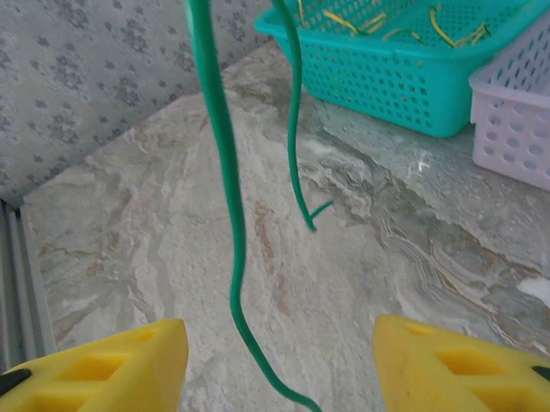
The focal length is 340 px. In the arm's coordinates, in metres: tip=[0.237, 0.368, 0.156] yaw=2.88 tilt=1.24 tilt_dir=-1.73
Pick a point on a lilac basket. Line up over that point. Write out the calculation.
Lilac basket: pixel (510, 102)
Going straight down, the gripper lands: below the picture
Error right in the picture ≈ 0.143 m
Error up in the picture ≈ 0.159 m
Picture right, in the arm's axes = (cos(yaw), sin(yaw)) = (cos(2.88), sin(2.88)) = (-0.966, 0.259)
Picture up, in the arm's axes = (-sin(yaw), cos(yaw)) = (-0.259, -0.966)
Move = error right × picture right + error up × picture up = 0.143 × (-0.966, 0.259) + 0.159 × (-0.259, -0.966) = (-0.179, -0.117) m
Target = tip + move = (0.237, 0.368) + (-0.179, -0.117) = (0.058, 0.251) m
Distance to move = √((-0.179)² + (-0.117)²) = 0.214 m
Lined up before moving (within 0.02 m)? 0.214 ≥ 0.02, so no
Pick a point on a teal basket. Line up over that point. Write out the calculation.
Teal basket: pixel (400, 81)
Going straight down, the gripper lands: below the picture
Error right in the picture ≈ 0.091 m
Error up in the picture ≈ 0.230 m
Picture right, in the arm's axes = (cos(yaw), sin(yaw)) = (cos(2.88), sin(2.88)) = (-0.966, 0.259)
Picture up, in the arm's axes = (-sin(yaw), cos(yaw)) = (-0.259, -0.966)
Move = error right × picture right + error up × picture up = 0.091 × (-0.966, 0.259) + 0.230 × (-0.259, -0.966) = (-0.147, -0.199) m
Target = tip + move = (0.237, 0.368) + (-0.147, -0.199) = (0.090, 0.169) m
Distance to move = √((-0.147)² + (-0.199)²) = 0.247 m
Lined up before moving (within 0.02 m)? 0.247 ≥ 0.02, so no
